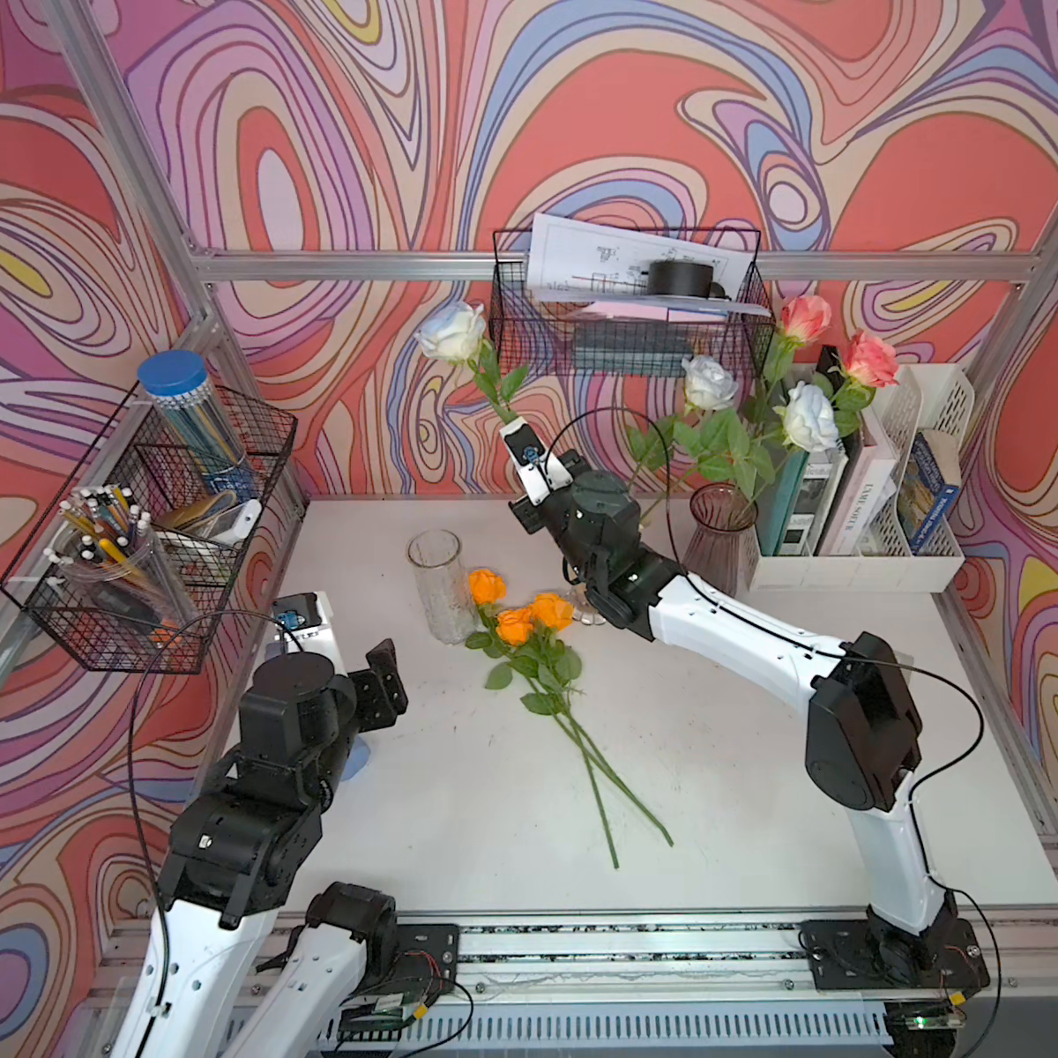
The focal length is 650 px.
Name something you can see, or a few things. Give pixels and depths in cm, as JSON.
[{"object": "blue lid pencil jar", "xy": [178, 380], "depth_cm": 70.3}, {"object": "black tape roll", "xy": [681, 279], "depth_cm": 83.5}, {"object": "clear glass vase", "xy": [442, 580], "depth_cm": 90.6}, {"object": "black wire pen basket", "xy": [153, 548], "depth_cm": 66.9}, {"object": "clear cup of pens", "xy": [106, 543], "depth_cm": 57.4}, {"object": "blue small box", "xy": [925, 500], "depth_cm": 103.0}]
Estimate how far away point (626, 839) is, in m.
0.84
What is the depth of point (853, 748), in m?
0.51
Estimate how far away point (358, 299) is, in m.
0.97
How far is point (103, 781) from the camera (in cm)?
76.8
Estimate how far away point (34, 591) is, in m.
0.62
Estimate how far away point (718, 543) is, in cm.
94.1
